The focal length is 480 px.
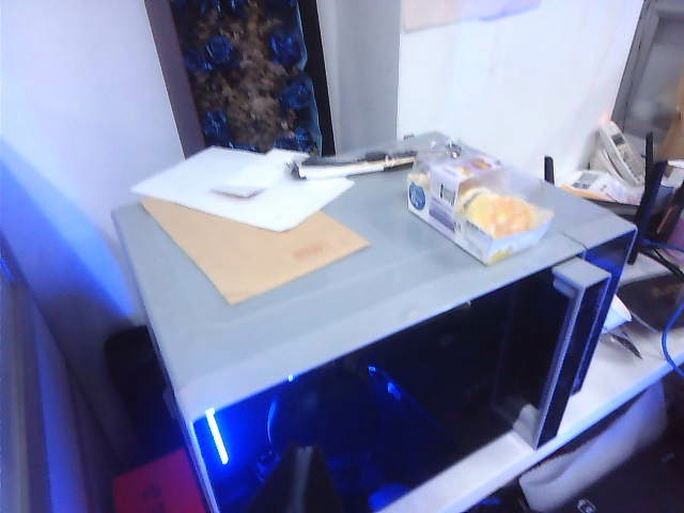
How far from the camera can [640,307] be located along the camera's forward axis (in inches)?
28.43

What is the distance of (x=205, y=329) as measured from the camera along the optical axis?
1.209ft

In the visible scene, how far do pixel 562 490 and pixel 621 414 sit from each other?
0.16 m

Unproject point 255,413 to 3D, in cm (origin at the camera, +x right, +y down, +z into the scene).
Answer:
(-6.5, 10.6, 33.3)

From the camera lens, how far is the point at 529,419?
53.8cm

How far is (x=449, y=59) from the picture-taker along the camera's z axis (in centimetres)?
78.7

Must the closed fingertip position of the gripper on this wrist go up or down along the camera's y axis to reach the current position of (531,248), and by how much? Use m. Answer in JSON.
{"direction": "up", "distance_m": 0.047}

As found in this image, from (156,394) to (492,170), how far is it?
81.5 centimetres

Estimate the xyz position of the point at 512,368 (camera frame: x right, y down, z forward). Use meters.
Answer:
(0.176, 0.120, 0.531)

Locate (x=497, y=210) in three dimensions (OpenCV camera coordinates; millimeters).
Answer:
(128, -42, 425)

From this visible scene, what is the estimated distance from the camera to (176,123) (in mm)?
748

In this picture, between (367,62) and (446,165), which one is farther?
(367,62)

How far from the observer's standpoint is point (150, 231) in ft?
1.59

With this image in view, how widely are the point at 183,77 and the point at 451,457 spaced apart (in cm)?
60.0

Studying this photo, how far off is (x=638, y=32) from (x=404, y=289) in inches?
43.14

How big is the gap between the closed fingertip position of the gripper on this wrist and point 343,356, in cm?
26.3

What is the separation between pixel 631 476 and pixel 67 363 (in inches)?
39.80

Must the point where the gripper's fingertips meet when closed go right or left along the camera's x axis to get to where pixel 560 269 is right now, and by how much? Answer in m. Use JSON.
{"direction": "right", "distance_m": 0.195}

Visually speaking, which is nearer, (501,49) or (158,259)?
(158,259)

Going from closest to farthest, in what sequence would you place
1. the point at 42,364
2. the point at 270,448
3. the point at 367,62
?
the point at 270,448, the point at 42,364, the point at 367,62

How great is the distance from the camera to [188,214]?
505 millimetres

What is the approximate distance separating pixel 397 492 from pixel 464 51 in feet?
2.17

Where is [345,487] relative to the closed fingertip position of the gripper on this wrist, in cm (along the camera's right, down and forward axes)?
(0.4, 19.3, 39.4)

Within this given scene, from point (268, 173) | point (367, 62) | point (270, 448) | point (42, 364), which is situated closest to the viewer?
point (270, 448)

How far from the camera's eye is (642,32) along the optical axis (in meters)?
1.15

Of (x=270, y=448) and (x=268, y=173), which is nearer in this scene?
(x=270, y=448)

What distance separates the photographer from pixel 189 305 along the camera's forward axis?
392 mm
